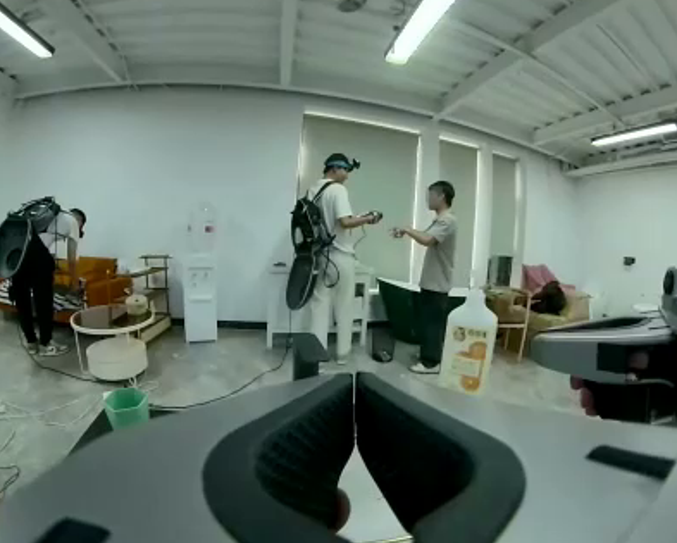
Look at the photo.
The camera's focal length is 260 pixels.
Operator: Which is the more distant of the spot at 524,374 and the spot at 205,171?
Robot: the spot at 205,171
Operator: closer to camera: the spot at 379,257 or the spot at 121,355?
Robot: the spot at 121,355
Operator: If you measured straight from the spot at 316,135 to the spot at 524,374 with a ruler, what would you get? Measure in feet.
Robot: approximately 11.3 ft
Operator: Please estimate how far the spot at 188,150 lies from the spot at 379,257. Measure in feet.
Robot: approximately 8.6 ft
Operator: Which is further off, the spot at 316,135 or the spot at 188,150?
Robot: the spot at 316,135
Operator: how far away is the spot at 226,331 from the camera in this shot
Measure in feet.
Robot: approximately 9.1 ft
